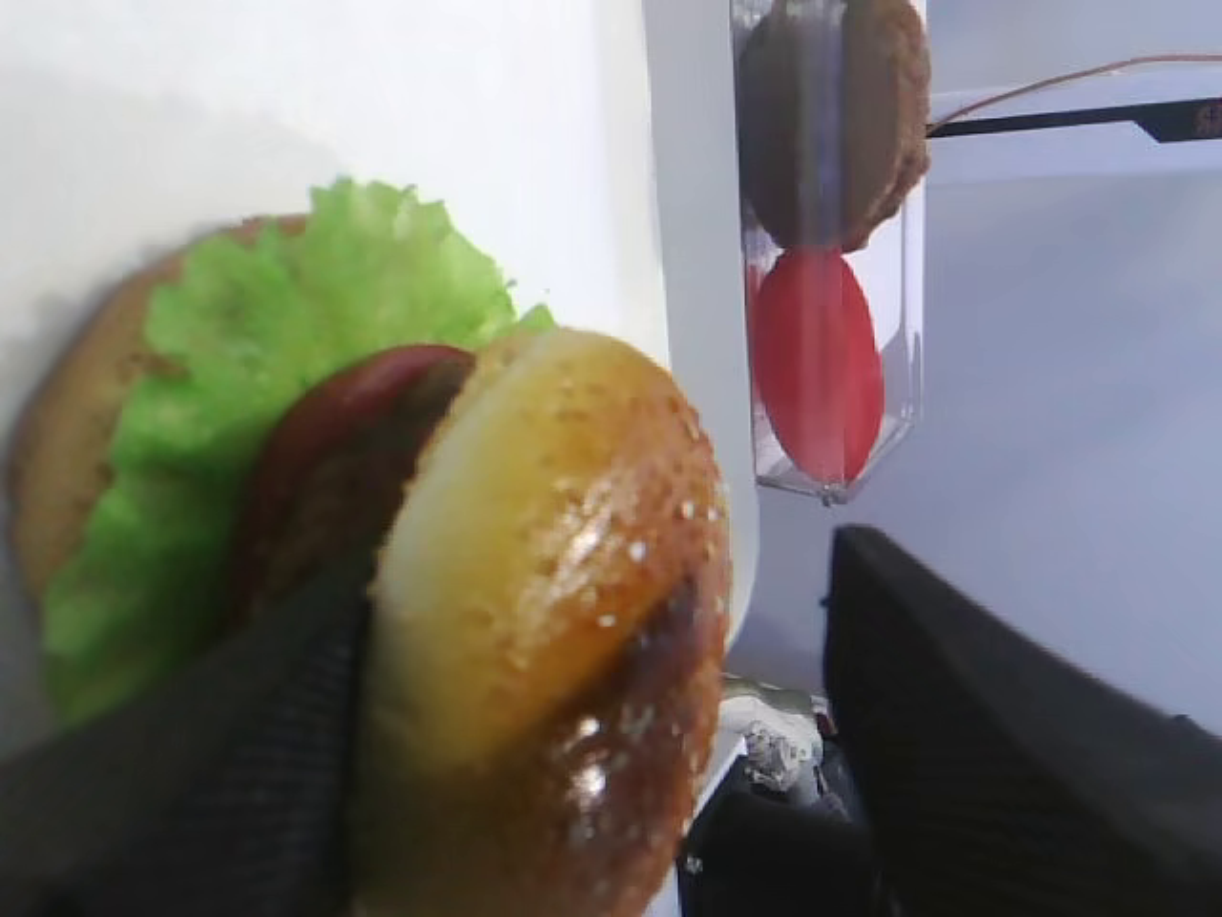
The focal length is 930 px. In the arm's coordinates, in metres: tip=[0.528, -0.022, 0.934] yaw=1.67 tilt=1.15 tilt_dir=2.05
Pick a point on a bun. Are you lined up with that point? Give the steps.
Bun: pixel (554, 612)
Going straight down, the gripper lands at: (621, 630)
Gap right in the picture ≈ -0.026 m
Gap up in the picture ≈ 0.009 m
Picture right, in the arm's axes = (cos(yaw), sin(yaw)) = (cos(1.67), sin(1.67)) = (-0.099, 0.995)
Picture up, in the arm's axes = (-sin(yaw), cos(yaw)) = (-0.995, -0.099)
Move = gap right · picture right + gap up · picture up = -0.026 · (-0.099, 0.995) + 0.009 · (-0.995, -0.099) = (-0.006, -0.027) m
Target = tip + move = (0.528, -0.022) + (-0.006, -0.027) = (0.522, -0.049) m
Length of the move = √((-0.006)² + (-0.027)²) = 0.028 m
Lined up (within 0.02 m)? 0.028 ≥ 0.02, so no
